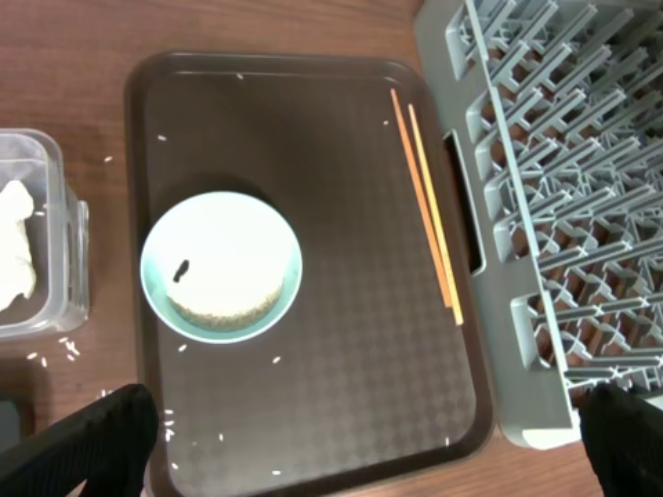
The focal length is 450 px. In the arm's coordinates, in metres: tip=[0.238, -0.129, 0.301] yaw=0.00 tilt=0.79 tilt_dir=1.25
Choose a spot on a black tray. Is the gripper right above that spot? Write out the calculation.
Black tray: pixel (256, 124)
Going straight down, the gripper lands at: (260, 387)
Error right in the picture ≈ -0.023 m
Error up in the picture ≈ 0.244 m
Picture right, in the arm's axes = (cos(yaw), sin(yaw)) = (cos(0.00), sin(0.00)) = (1.000, 0.000)
Picture up, in the arm's axes = (-sin(yaw), cos(yaw)) = (0.000, 1.000)
Move = error right × picture right + error up × picture up = -0.023 × (1.000, 0.000) + 0.244 × (0.000, 1.000) = (-0.023, 0.244) m
Goal = tip + move = (0.238, -0.129) + (-0.023, 0.244) = (0.215, 0.115) m
Distance to move = √((-0.023)² + 0.244²) = 0.245 m
Lined up (within 0.02 m)? 0.245 ≥ 0.02, so no
